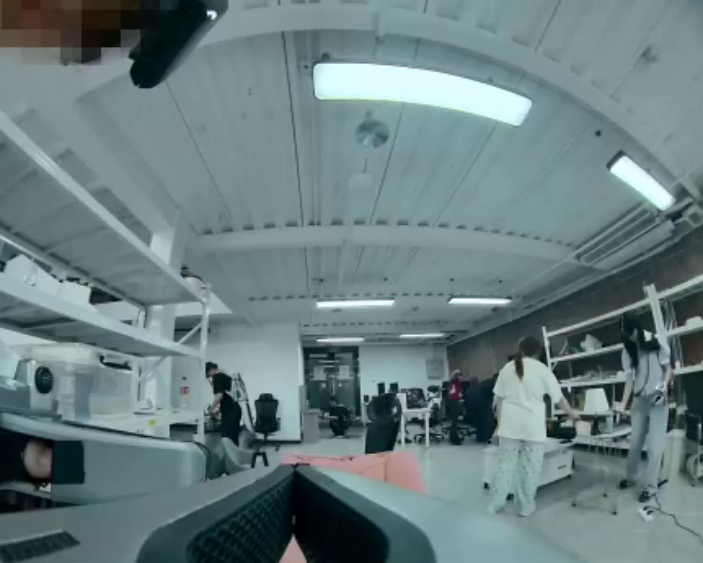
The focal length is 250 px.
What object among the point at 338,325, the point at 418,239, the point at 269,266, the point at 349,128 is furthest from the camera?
the point at 338,325

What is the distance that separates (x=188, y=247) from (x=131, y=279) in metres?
1.332

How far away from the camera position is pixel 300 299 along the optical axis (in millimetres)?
4458

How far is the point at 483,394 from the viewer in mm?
4190

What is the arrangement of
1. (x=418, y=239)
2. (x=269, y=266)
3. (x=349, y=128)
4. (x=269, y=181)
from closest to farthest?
(x=349, y=128)
(x=269, y=181)
(x=418, y=239)
(x=269, y=266)

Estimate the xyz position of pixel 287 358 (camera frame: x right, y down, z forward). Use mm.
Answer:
(-1293, 1568, 4767)

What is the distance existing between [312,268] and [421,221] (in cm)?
160.5

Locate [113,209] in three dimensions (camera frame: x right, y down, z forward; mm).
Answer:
(-2407, -931, 1887)

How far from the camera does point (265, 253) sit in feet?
10.097

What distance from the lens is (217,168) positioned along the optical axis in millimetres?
1828

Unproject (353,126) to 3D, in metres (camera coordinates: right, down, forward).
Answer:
(0.048, -1.124, 1.741)

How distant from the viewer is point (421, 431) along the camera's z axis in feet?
15.541

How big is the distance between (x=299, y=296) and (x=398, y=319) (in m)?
2.173

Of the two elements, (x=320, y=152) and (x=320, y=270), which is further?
(x=320, y=270)

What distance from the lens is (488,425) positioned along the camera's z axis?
395.2 centimetres

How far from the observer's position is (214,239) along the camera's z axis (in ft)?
8.202

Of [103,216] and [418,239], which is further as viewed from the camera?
[418,239]

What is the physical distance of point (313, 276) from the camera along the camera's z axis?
380.5 centimetres

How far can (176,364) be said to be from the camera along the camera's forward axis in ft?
13.325

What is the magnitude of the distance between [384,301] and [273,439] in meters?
3.547

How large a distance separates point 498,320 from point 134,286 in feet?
20.092

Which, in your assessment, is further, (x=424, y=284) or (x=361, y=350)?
(x=361, y=350)

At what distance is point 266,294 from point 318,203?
7.767 feet
